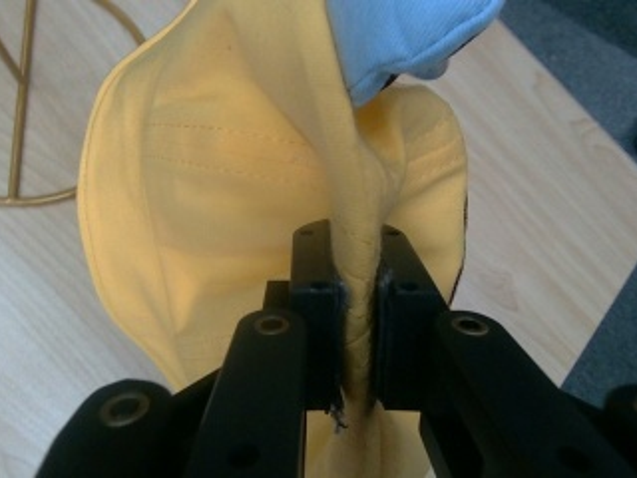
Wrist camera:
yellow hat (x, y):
(210, 180)
